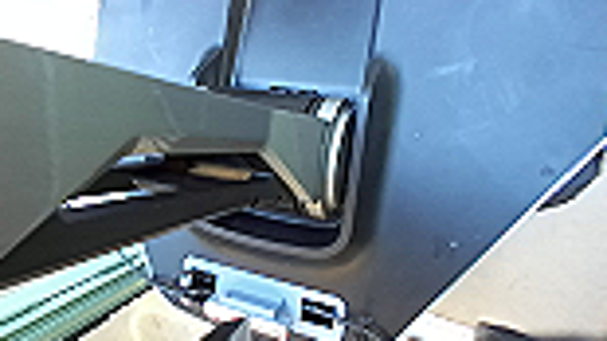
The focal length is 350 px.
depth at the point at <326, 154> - 32.1 centimetres.
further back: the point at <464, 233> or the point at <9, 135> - The point at <464, 233>.
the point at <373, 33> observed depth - 40.2 centimetres.
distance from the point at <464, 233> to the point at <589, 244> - 36.3 centimetres.
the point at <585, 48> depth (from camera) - 32.5 centimetres.
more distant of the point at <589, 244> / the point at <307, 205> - The point at <589, 244>.
